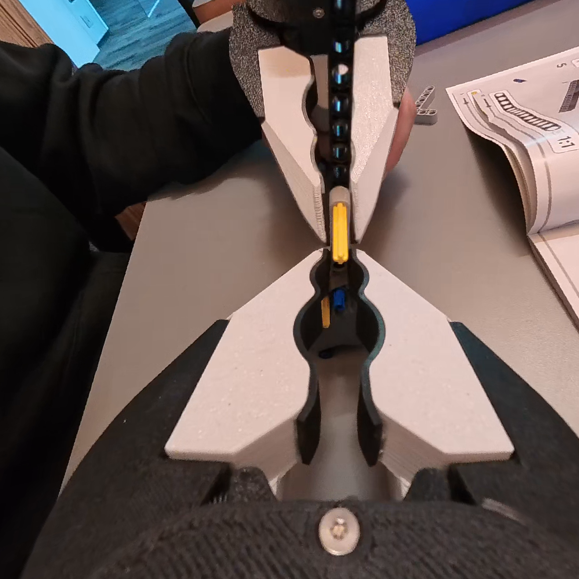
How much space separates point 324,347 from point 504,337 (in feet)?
0.285

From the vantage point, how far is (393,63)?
161 millimetres

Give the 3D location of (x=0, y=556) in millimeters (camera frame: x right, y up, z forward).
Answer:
(-160, -151, 232)

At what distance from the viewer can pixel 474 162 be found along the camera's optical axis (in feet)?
0.733

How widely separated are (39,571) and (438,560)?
0.055 metres

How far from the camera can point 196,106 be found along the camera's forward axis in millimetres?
300

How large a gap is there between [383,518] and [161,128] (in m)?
0.336

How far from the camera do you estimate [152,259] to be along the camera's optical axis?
0.994 feet

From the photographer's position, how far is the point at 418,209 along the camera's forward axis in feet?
0.720

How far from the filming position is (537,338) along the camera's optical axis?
0.147 m

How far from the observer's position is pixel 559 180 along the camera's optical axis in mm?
148

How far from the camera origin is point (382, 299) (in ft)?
0.329

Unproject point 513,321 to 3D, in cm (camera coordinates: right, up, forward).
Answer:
(10.9, -1.5, 15.6)

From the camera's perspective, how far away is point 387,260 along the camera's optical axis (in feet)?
0.681

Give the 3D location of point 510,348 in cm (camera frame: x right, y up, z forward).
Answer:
(10.3, -2.7, 15.0)
